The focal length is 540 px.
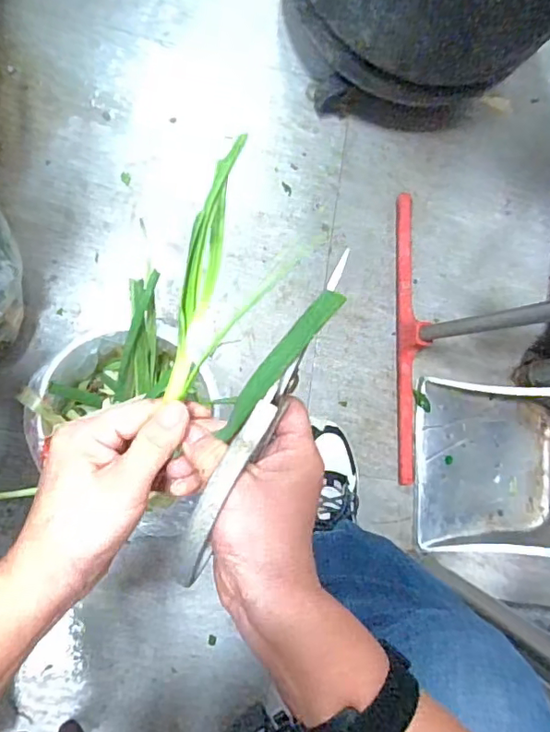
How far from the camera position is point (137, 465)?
294mm

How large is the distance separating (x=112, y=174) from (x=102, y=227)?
78 mm

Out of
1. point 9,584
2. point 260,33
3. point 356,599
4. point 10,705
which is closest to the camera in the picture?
point 9,584

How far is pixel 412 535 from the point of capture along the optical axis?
833mm

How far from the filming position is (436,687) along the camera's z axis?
1.094 feet

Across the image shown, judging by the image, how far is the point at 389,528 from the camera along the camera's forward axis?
824 mm

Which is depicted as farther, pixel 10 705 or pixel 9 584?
pixel 10 705

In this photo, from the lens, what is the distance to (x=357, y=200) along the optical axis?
0.851 meters

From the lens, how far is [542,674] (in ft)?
1.686

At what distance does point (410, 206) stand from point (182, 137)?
14.14 inches

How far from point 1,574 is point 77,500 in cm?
5.0

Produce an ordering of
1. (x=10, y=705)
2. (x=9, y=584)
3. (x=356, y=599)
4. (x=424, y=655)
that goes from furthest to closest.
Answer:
(x=10, y=705), (x=356, y=599), (x=424, y=655), (x=9, y=584)

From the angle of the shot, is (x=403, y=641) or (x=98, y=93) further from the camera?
(x=98, y=93)

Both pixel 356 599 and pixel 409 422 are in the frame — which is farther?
pixel 409 422

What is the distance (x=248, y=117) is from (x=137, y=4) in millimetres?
234

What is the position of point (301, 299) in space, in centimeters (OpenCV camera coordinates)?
(4.0, -10.1, 82.1)

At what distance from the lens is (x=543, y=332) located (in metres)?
0.883

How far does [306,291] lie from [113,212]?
0.994 ft

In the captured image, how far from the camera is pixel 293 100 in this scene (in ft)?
2.762

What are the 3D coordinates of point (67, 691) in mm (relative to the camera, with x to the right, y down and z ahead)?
(-284, 447, 743)

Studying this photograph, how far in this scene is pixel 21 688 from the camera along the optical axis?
28.59 inches

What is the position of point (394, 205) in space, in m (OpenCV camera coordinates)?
(0.189, -0.254, 0.856)

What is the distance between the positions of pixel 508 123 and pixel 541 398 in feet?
1.495
